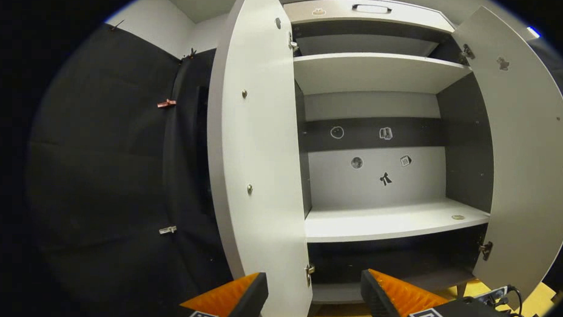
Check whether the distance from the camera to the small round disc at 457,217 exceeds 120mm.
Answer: Yes
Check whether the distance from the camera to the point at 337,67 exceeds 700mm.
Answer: No
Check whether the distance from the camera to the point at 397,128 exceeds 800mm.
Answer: No
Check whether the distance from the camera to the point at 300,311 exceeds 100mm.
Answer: Yes
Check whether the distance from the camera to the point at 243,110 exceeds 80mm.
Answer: Yes
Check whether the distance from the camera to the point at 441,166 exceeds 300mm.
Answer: Yes
